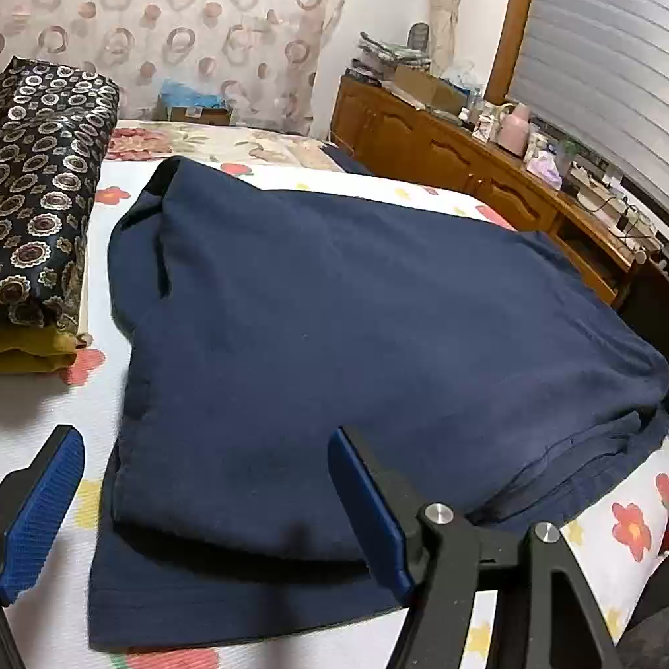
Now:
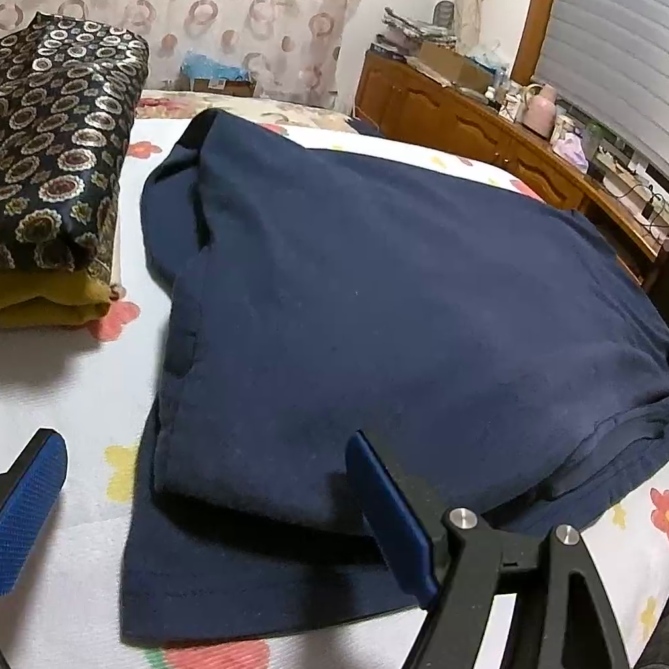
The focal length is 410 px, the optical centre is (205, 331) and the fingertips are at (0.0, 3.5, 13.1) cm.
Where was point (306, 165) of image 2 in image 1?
[266, 208]
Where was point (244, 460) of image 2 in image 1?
[191, 494]
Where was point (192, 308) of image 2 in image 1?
[147, 358]
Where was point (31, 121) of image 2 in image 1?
[4, 179]
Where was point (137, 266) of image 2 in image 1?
[102, 314]
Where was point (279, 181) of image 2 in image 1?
[238, 227]
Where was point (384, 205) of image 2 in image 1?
[342, 243]
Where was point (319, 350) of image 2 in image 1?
[265, 395]
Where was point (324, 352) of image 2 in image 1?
[270, 397]
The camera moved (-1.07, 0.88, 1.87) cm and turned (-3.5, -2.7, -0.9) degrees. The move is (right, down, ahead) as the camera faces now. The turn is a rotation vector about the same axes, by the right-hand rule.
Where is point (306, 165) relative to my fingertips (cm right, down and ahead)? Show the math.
Match in image 1: (266, 208)
Lens distortion: too large to triangulate
Estimated depth ≈ 24.2 cm
Right of the camera ≈ 6.5 cm
Down from the camera ≈ -10.7 cm
Offset = (right, down, depth) - fingertips = (6.5, -10.7, 24.2) - (0.0, 3.5, 13.1) = (6.5, -14.2, 11.1) cm
Would closing now pinch that exact spot? no
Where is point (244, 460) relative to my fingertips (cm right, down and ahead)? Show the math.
Match in image 1: (191, 494)
Lens distortion: small
Corrected for the turn = (191, 494) rotated by (3.5, 2.7, 0.9) degrees = (208, 465)
Disparity in x = 208 - 244 = -36 px
Pixels from centre = 208 - 205 = 3 px
Depth = (focal length · move right - pixels from centre · move ahead) / disparity = (410 · (-1.07) - 3 · 1.87) / (-36) = (-438.7 - 5.61) / (-36) = -444.31 / (-36) = 12.3 cm
Right of the camera ≈ 1.2 cm
Down from the camera ≈ 4.1 cm
Offset = (right, down, depth) - fingertips = (1.2, 4.1, 12.3) - (0.0, 3.5, 13.1) = (1.2, 0.6, -0.8) cm
Would closing now pinch that exact spot? yes
